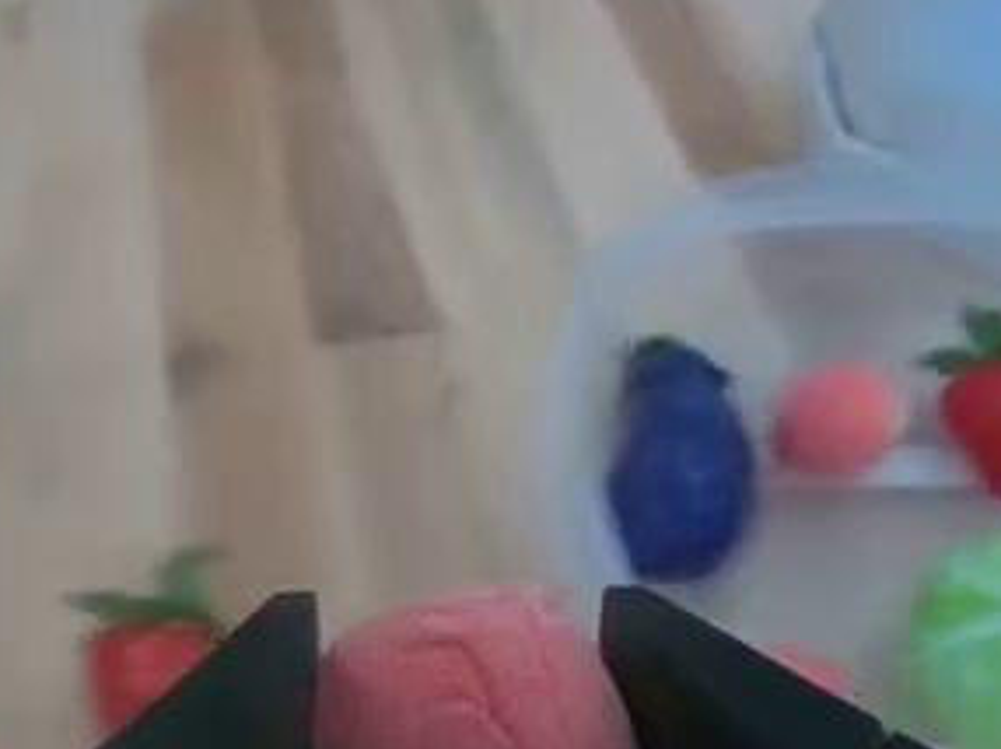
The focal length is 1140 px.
the small pink fruit near (845, 411) real width	3 cm
camera depth of the small pink fruit near (845, 411)	28 cm
